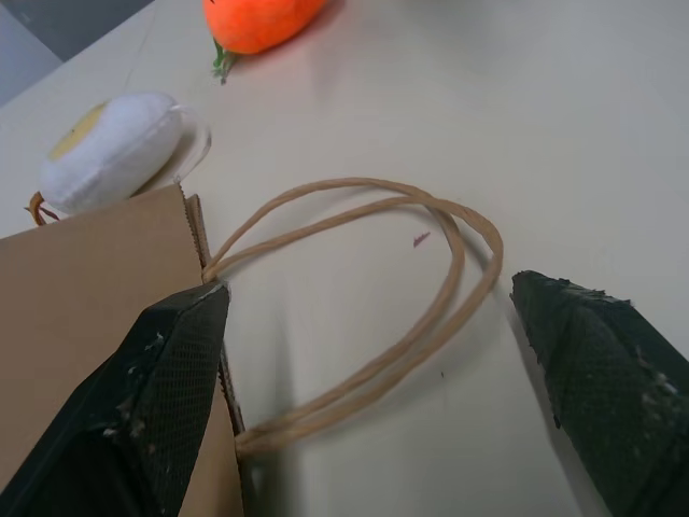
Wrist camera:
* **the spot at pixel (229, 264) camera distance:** 0.18 m
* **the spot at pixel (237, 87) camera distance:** 0.29 m
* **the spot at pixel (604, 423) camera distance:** 0.07 m
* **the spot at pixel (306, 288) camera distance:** 0.15 m
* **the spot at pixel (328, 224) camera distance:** 0.16 m
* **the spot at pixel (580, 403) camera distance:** 0.08 m
